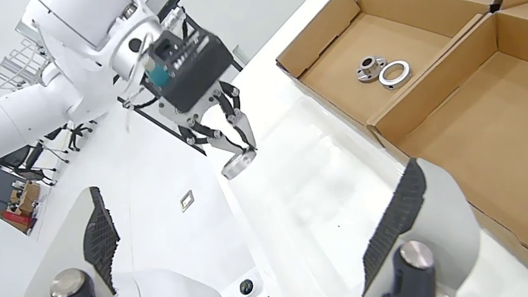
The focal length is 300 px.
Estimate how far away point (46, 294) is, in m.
0.079
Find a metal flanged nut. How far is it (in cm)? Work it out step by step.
Location: (384, 81)
Endpoints: (380, 83), (408, 64)
Size in pixels = √((408 - 380)² + (83 - 64)²) = 34 px
Actual size ≈ 5.6 cm
Distance = focal length · actual size / size in pixels = 300 · 5.6 / 34 = 49.4 cm
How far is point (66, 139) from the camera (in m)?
4.916
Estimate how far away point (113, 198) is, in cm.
316.0
